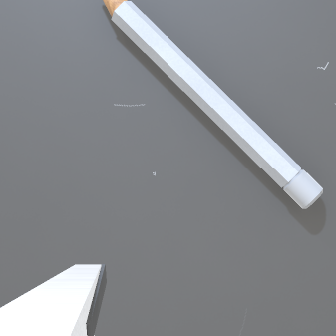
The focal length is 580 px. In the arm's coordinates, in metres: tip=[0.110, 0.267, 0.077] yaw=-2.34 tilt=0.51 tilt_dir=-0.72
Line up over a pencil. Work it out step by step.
Pencil: pixel (212, 101)
Spot straight below the gripper: (227, 253)
Gap right in the image ≈ -0.005 m
Gap up in the image ≈ 0.056 m
Image right, in the arm's axes = (cos(yaw), sin(yaw)) = (cos(-2.34), sin(-2.34)) = (-0.696, -0.718)
Image up, in the arm's axes = (-sin(yaw), cos(yaw)) = (0.718, -0.696)
Move = gap right × image right + gap up × image up = -0.005 × (-0.696, -0.718) + 0.056 × (0.718, -0.696) = (0.044, -0.035) m
New position = tip + move = (0.110, 0.267) + (0.044, -0.035) = (0.154, 0.232) m
Length of the move = √(0.044² + (-0.035)²) = 0.056 m
Lined up to begin with (within 0.02 m)? 0.056 ≥ 0.02, so no
